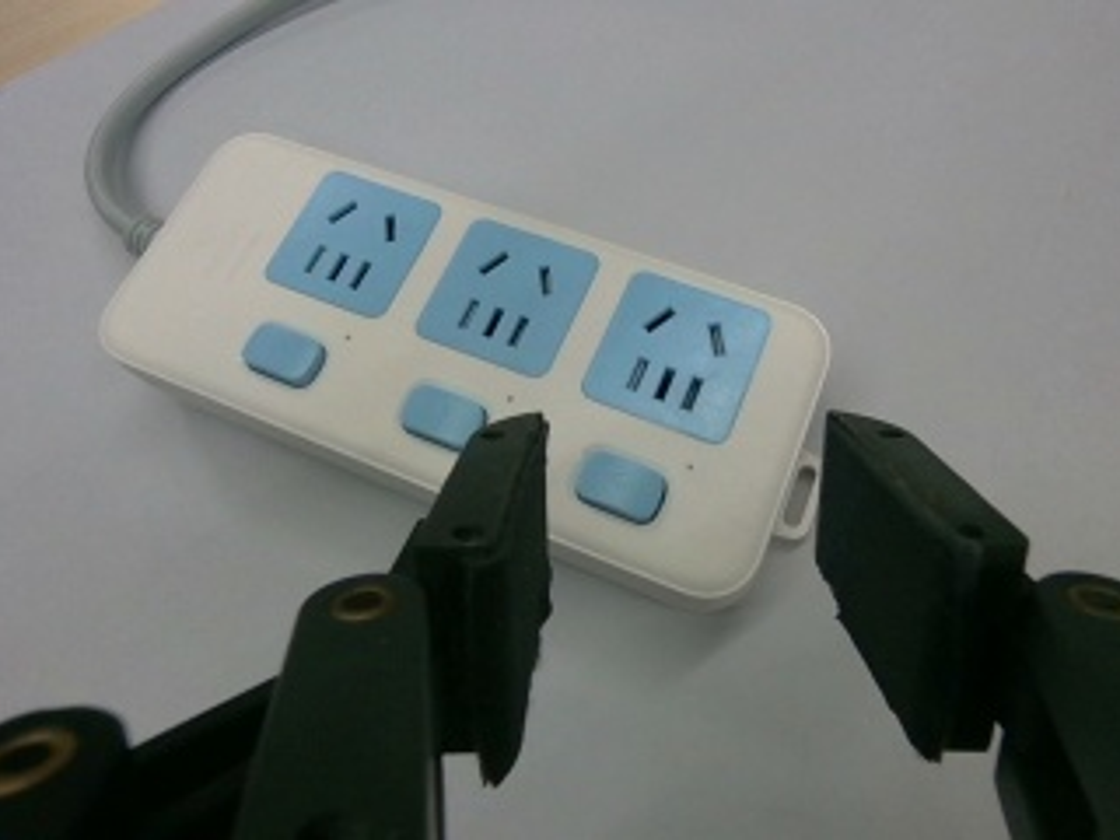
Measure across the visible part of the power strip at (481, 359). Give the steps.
True size ≈ 7.1 cm
Edges: (427, 499), (536, 222)
Size in the image = √((536 − 427)² + (499 − 222)²) = 298 px
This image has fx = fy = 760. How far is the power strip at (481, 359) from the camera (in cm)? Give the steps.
Depth = focal length × true size ÷ size in the image = 760 × 7.1 ÷ 298 = 18.1 cm
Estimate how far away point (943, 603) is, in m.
0.074
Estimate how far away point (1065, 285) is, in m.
0.204
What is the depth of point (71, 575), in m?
0.189
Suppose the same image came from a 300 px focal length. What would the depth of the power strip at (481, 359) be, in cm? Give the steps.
Depth = focal length × true size ÷ size in the image = 300 × 7.1 ÷ 298 = 7.1 cm
